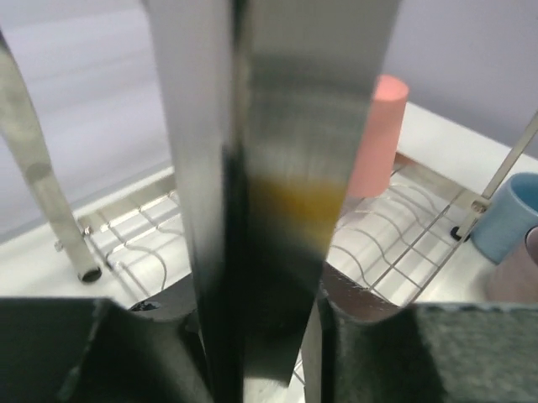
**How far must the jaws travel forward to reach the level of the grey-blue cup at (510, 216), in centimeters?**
Approximately 15.0 cm.

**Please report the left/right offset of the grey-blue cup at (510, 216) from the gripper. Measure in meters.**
Best guess: 0.273 m to the right.

